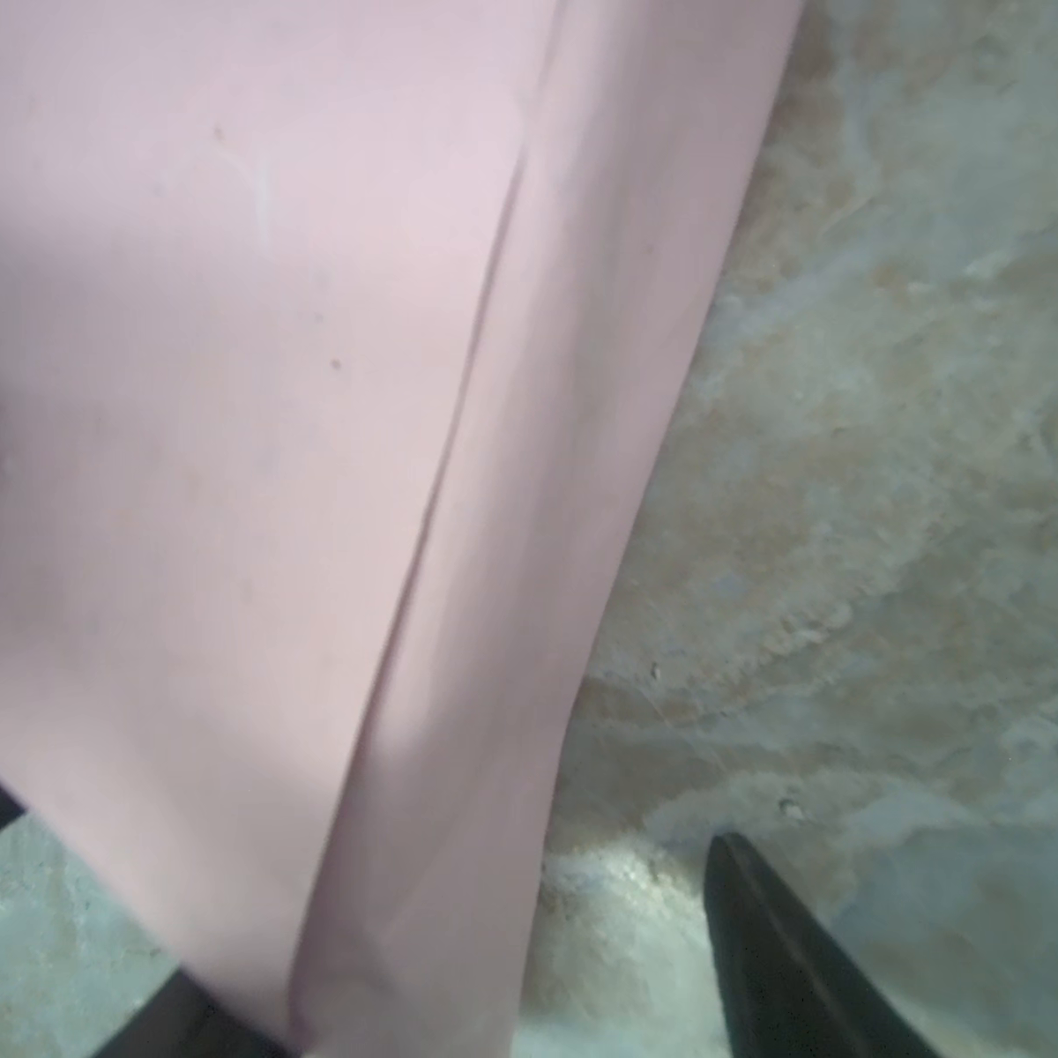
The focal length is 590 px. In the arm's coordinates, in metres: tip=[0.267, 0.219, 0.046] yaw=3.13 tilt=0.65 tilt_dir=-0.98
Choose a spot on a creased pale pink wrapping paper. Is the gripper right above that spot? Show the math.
Creased pale pink wrapping paper: pixel (301, 262)
Spot straight below the gripper: (594, 792)
Gap right in the picture ~ -0.007 m
Gap up in the picture ~ 0.074 m
Picture right, in the arm's axes = (cos(yaw), sin(yaw)) = (cos(3.13), sin(3.13)) = (-1.000, 0.012)
Picture up, in the arm's axes = (-sin(yaw), cos(yaw)) = (-0.012, -1.000)
Move = gap right * picture right + gap up * picture up = -0.007 * (-1.000, 0.012) + 0.074 * (-0.012, -1.000) = (0.006, -0.074) m
Target = tip + move = (0.267, 0.219) + (0.006, -0.074) = (0.273, 0.145) m
Length of the move = sqrt(0.006**2 + (-0.074)**2) = 0.074 m
Lined up (within 0.02 m)? 0.074 >= 0.02, so no
